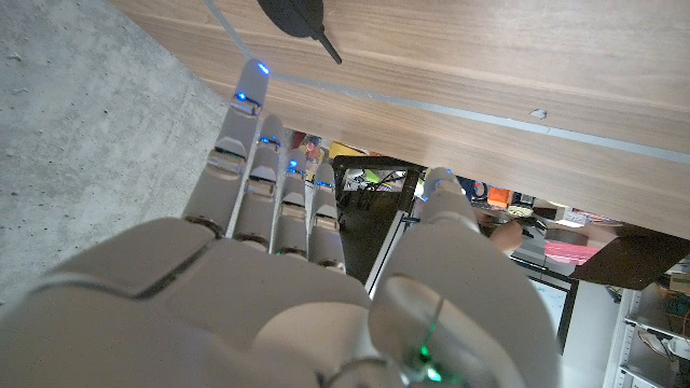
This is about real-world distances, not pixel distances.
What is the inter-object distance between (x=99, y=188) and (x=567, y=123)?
71.9cm

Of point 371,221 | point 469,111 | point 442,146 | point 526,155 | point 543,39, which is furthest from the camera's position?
point 371,221

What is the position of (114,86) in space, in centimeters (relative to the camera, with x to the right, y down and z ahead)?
(-38.8, -18.0, 41.1)

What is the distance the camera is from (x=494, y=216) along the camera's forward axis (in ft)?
4.098

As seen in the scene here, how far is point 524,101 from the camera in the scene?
271 mm

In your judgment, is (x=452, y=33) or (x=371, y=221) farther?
(x=371, y=221)

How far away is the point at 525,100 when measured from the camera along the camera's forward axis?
0.270m

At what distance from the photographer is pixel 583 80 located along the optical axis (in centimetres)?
22.0

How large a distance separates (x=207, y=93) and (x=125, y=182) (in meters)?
0.257

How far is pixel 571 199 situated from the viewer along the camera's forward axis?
0.467 meters

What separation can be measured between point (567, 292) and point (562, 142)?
2015 millimetres

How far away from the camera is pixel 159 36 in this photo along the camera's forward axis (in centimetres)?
42.3

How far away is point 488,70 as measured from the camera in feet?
0.813

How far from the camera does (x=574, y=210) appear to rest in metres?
0.665

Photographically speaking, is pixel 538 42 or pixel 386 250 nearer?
pixel 538 42

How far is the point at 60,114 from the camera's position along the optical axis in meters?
0.361

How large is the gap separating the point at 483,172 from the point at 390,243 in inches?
12.90

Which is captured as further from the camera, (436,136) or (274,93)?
(274,93)

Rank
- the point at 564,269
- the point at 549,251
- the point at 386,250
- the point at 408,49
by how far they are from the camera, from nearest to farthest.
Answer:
the point at 408,49 → the point at 386,250 → the point at 549,251 → the point at 564,269

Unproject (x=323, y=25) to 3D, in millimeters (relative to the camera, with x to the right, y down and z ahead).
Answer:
(-18, -182, 269)

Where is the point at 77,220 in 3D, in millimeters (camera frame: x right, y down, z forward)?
(-455, 33, 413)

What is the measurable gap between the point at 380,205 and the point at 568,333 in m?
2.097

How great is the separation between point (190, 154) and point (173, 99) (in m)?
0.121
